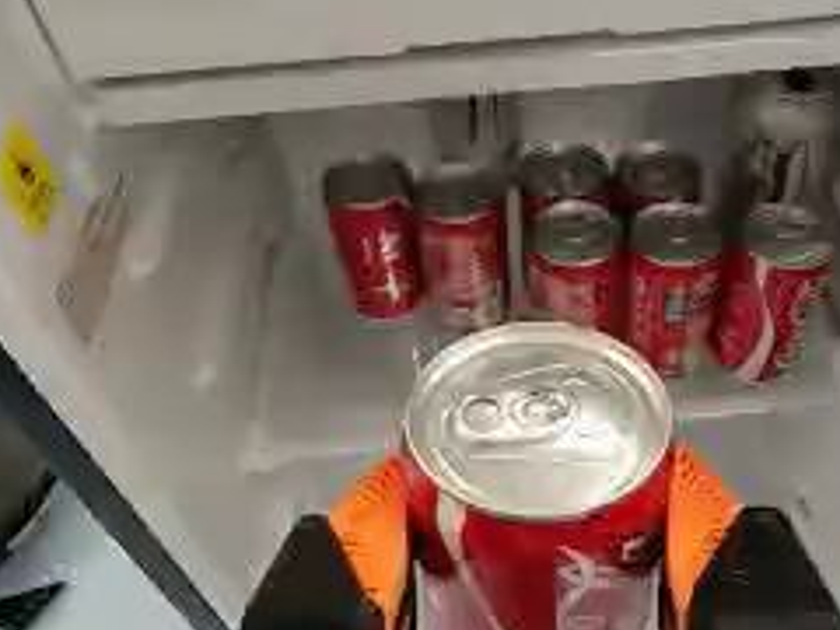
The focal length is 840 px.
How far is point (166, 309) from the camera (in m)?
0.410
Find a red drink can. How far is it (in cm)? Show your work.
Position in the image: (540, 428)
Edge pixels: (414, 539), (659, 539)
Size in pixels = 659 - 414 = 245 px
Physical size ~ 4.2 cm
Depth = focal length * physical size / size in pixels = 840 * 4.2 / 245 = 14.4 cm
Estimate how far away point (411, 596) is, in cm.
16.5
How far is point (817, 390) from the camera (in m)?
0.530
